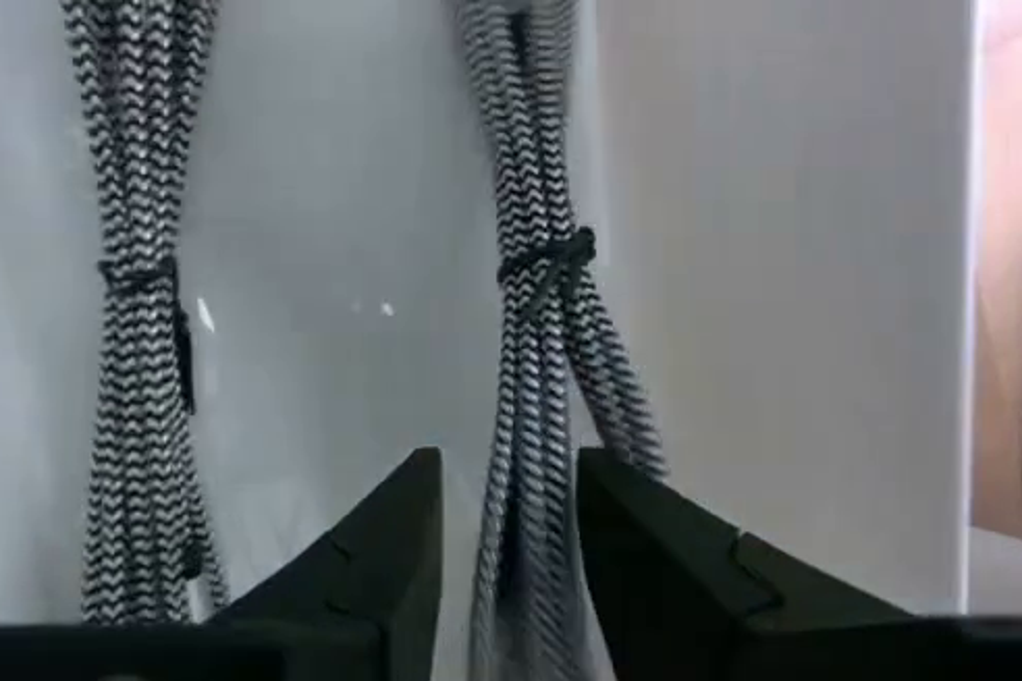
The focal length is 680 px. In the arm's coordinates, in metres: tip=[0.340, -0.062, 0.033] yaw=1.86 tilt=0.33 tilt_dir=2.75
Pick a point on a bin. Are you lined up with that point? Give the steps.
Bin: pixel (775, 312)
Where the gripper would land: (527, 485)
Error right in the picture ≈ 0.075 m
Error up in the picture ≈ 0.027 m
Picture right, in the arm's axes = (cos(yaw), sin(yaw)) = (cos(1.86), sin(1.86)) = (-0.285, 0.958)
Picture up, in the arm's axes = (-sin(yaw), cos(yaw)) = (-0.958, -0.285)
Move = error right × picture right + error up × picture up = 0.075 × (-0.285, 0.958) + 0.027 × (-0.958, -0.285) = (-0.047, 0.064) m
New position = tip + move = (0.340, -0.062) + (-0.047, 0.064) = (0.293, 0.002) m
Length of the move = √((-0.047)² + 0.064²) = 0.079 m
Lined up (within 0.02 m)? 0.079 ≥ 0.02, so no
